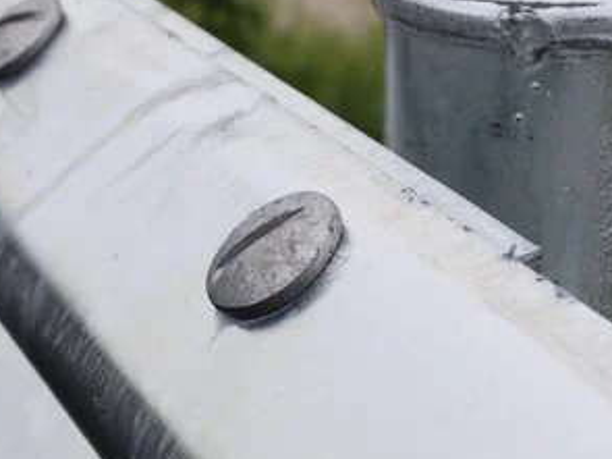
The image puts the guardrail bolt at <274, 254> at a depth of 51 centimeters.
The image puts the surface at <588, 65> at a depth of 60 centimeters.
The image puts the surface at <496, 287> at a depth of 49 centimeters.
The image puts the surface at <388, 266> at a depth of 50 centimeters.
